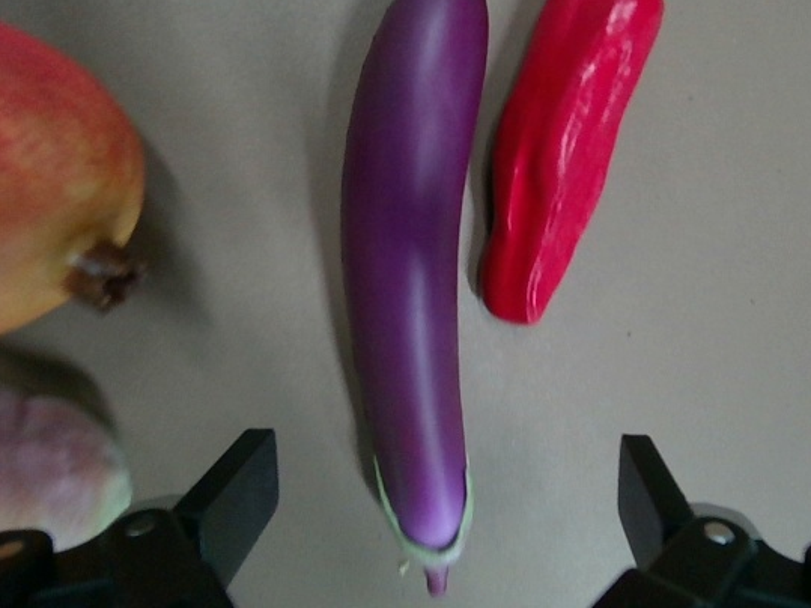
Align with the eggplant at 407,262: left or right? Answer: Left.
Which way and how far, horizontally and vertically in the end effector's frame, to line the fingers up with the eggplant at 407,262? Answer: Move 0.6 in to the left and 2.2 in up.
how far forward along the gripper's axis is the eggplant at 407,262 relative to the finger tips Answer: 1.2 in along the approach axis.
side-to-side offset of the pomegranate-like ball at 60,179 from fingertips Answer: Something like 3.1 in to the left.
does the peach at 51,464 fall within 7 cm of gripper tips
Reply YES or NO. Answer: NO
